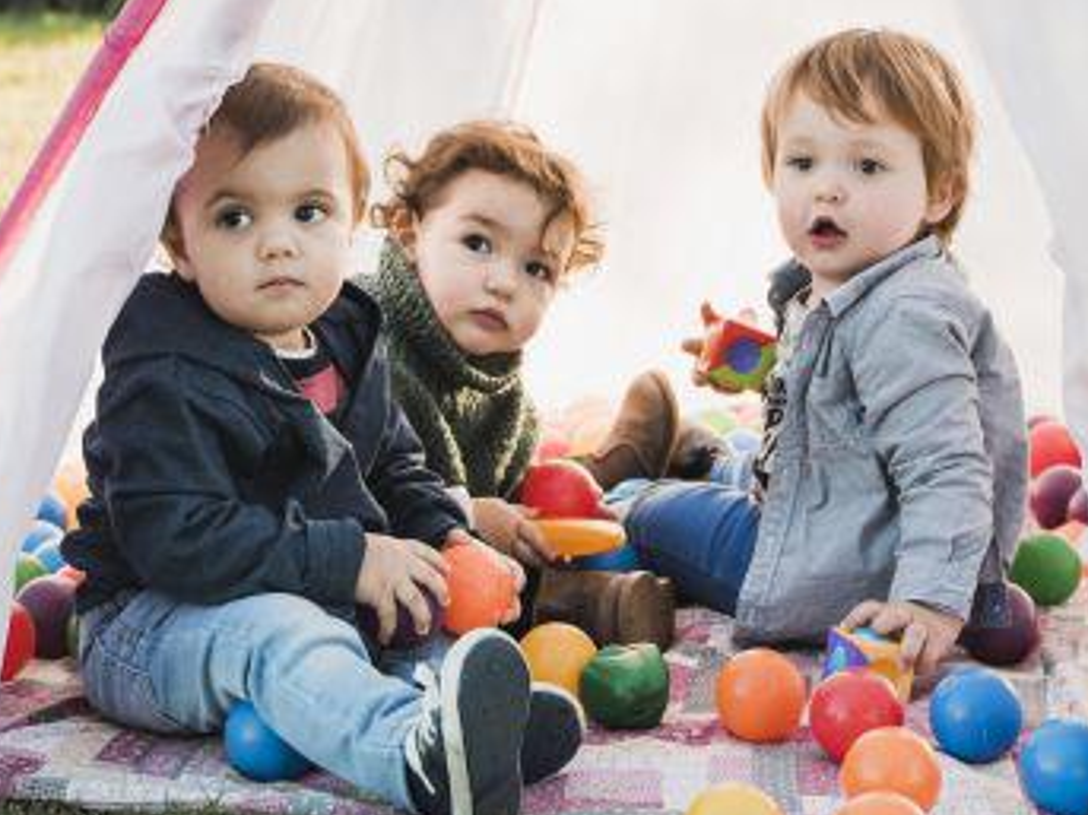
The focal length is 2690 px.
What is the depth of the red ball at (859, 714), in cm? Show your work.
Endpoints: (811, 737), (890, 683)
True size ≈ 12.3 cm
Apparent size = √((890 − 811)² + (737 − 683)²) = 96 px
Depth = focal length × true size ÷ apparent size = 2690 × 12.3 ÷ 96 = 344.7 cm
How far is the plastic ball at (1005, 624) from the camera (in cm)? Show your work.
Endpoints: (1000, 580), (1000, 669)
True size ≈ 13.1 cm
Apparent size = 669 − 580 = 89 px
Depth = focal length × true size ÷ apparent size = 2690 × 13.1 ÷ 89 = 395.9 cm
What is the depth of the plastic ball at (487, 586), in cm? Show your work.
Endpoints: (461, 536), (461, 637)
True size ≈ 14.2 cm
Apparent size = 637 − 536 = 101 px
Depth = focal length × true size ÷ apparent size = 2690 × 14.2 ÷ 101 = 378.2 cm
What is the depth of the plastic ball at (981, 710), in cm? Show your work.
Endpoints: (975, 666), (975, 767)
True size ≈ 13.0 cm
Apparent size = 767 − 666 = 101 px
Depth = focal length × true size ÷ apparent size = 2690 × 13.0 ÷ 101 = 346.2 cm
